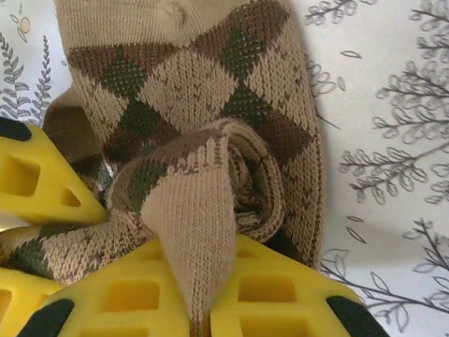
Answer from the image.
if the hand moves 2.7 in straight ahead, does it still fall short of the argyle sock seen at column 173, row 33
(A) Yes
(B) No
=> (B)
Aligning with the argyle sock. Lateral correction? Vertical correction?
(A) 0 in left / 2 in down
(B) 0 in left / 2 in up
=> (B)
